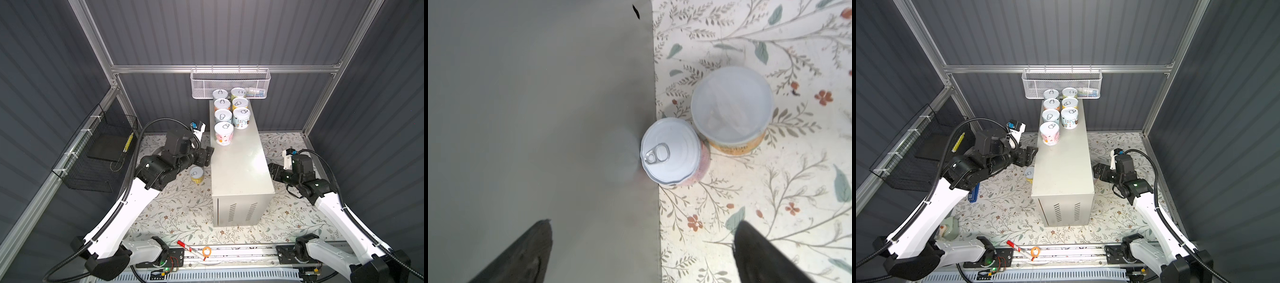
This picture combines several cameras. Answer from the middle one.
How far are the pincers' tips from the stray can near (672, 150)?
Looks like 14.8 cm.
